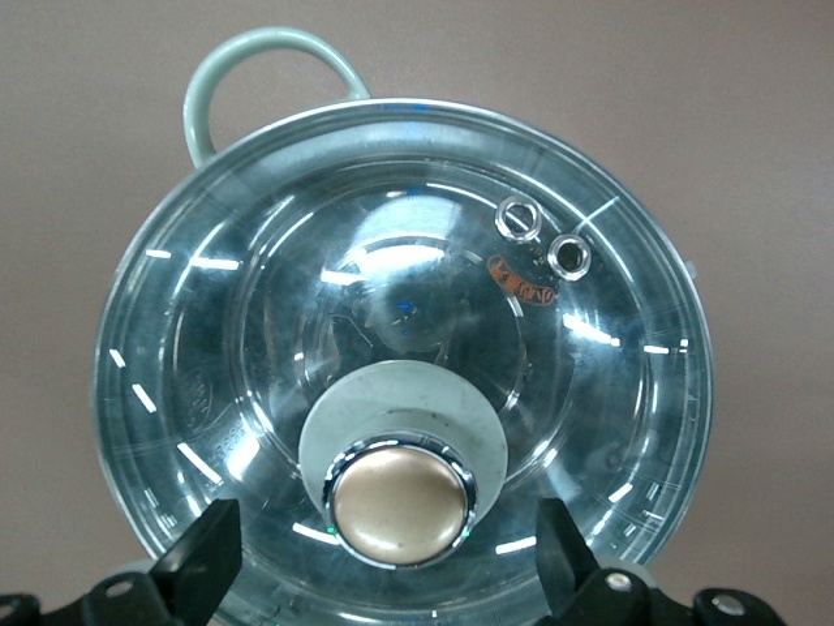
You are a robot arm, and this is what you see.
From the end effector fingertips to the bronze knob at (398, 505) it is 2.3 cm.
